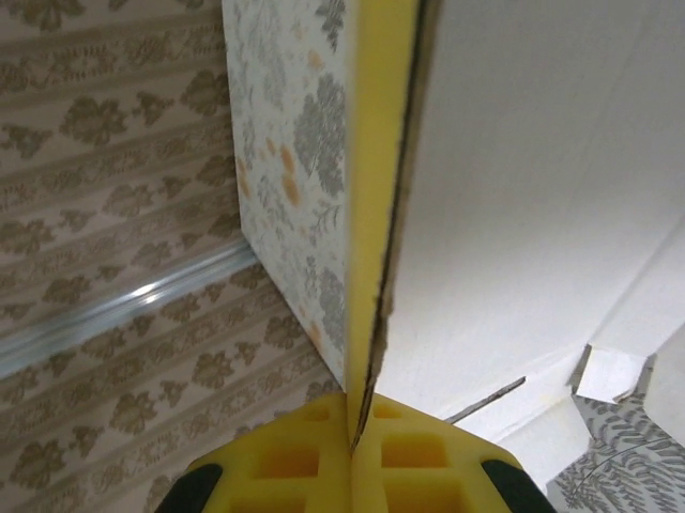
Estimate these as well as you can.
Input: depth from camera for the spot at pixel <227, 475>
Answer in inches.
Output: 2.4
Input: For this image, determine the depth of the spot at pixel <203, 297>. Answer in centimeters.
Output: 78.2
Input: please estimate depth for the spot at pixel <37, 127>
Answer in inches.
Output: 17.4
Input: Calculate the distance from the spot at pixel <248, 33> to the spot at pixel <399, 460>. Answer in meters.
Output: 0.437
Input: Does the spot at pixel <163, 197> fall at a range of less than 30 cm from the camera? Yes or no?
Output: No
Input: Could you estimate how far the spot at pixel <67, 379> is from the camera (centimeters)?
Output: 67.1
